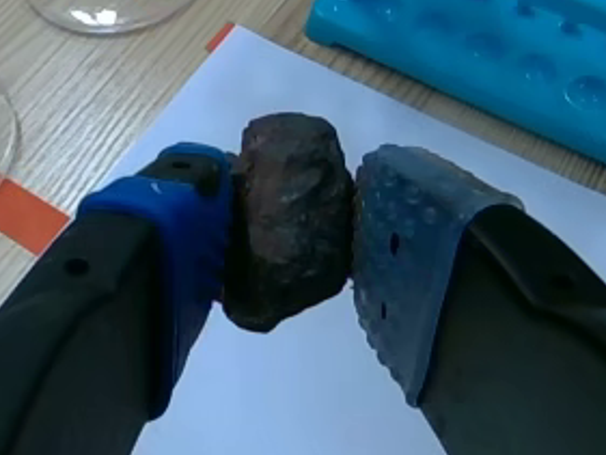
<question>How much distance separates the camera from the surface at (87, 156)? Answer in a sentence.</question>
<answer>From where the picture was taken, the surface at (87, 156) is about 33.6 cm away.</answer>
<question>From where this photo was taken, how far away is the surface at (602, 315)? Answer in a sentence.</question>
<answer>Seen from the camera, the surface at (602, 315) lies at a depth of 9.9 cm.</answer>
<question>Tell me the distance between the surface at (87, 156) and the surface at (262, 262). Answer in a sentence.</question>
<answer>A string stretched from the surface at (87, 156) to the surface at (262, 262) would measure 21.3 cm.</answer>
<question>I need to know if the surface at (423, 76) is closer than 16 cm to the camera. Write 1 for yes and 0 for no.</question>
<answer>0</answer>
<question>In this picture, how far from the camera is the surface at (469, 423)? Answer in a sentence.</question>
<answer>Measured from the camera, the surface at (469, 423) is 12.1 cm away.</answer>
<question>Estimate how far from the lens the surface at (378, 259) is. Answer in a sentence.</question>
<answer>From where the picture was taken, the surface at (378, 259) is about 14.0 cm away.</answer>
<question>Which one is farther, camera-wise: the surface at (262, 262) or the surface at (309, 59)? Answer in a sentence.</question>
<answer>Looking at the surface at (262, 262) and the surface at (309, 59), the one further back is the surface at (309, 59).</answer>
